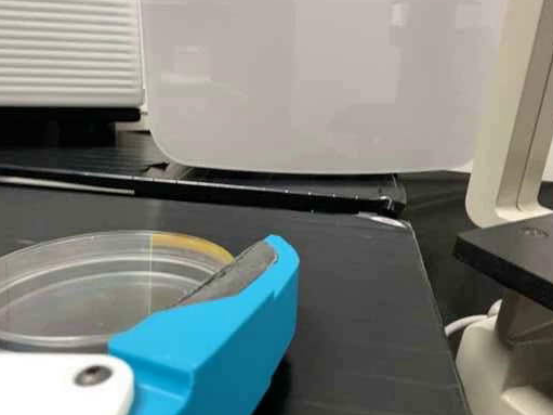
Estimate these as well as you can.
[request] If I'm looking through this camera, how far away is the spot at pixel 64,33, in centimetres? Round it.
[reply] 44 cm
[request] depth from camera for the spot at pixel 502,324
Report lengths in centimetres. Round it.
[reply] 22 cm
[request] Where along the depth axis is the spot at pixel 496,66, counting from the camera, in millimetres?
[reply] 270 mm
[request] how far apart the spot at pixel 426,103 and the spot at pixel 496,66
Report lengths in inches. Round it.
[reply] 3 in
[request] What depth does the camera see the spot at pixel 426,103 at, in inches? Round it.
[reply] 14 in
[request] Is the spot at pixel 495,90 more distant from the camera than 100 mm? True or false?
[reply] true
